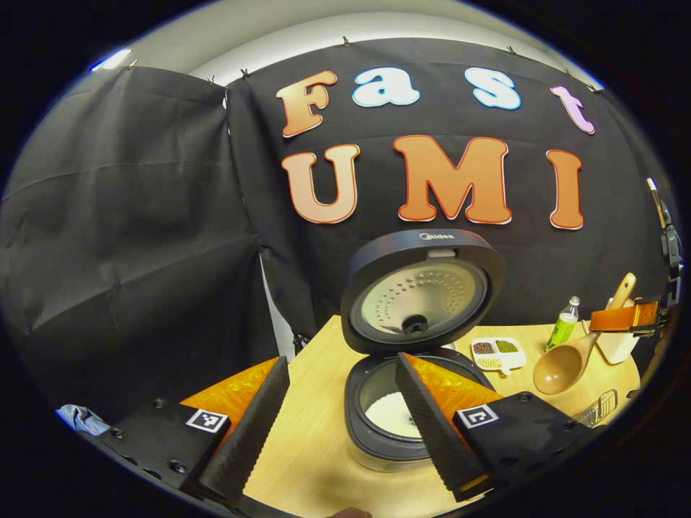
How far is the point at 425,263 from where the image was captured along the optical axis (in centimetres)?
25.0

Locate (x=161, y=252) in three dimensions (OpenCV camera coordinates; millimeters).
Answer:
(-583, -28, 560)

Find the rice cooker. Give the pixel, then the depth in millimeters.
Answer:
[421,291], 295 millimeters

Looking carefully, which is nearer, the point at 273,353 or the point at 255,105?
the point at 255,105

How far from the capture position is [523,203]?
0.523 meters

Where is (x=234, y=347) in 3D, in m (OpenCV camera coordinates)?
(-0.464, 0.426, 0.819)

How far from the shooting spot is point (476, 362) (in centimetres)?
46.6

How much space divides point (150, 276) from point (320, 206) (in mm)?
655

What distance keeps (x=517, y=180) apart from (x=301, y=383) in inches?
34.03

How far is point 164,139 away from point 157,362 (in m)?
0.884

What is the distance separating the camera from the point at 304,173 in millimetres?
807

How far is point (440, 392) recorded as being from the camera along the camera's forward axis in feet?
0.281

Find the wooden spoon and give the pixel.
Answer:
(561, 362)

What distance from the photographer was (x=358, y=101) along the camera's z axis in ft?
2.047

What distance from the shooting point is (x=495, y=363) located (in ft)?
1.452

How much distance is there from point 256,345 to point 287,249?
0.538m

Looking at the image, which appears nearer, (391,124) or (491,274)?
(491,274)

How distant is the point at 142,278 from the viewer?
483 mm

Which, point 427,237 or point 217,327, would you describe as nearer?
point 427,237
